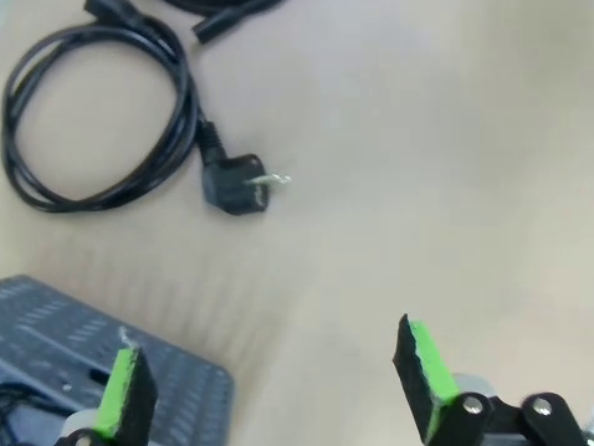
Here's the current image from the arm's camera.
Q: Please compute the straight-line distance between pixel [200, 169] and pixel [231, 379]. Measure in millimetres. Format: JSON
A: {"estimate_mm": 153}
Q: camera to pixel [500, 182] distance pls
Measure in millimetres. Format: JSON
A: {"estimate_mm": 302}
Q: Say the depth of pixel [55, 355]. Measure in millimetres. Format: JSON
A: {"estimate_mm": 221}
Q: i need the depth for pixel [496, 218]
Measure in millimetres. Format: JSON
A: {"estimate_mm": 305}
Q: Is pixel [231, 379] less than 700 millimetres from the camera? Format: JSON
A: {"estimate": true}
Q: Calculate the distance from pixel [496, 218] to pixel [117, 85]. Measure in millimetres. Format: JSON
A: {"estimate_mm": 287}
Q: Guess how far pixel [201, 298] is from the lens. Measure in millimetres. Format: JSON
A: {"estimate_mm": 311}
